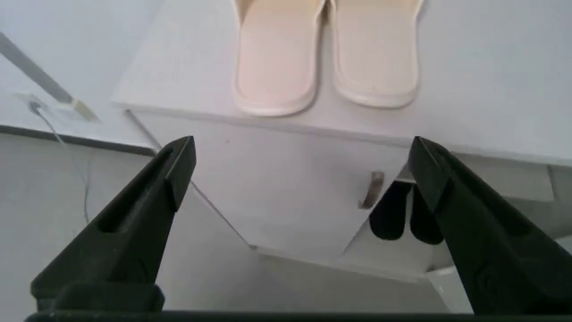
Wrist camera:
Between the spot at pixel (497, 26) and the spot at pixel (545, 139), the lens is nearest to the spot at pixel (545, 139).
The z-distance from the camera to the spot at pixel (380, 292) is 32.2 in.
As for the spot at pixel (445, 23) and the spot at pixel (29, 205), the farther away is the spot at pixel (29, 205).
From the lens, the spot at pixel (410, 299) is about 32.0 in away.
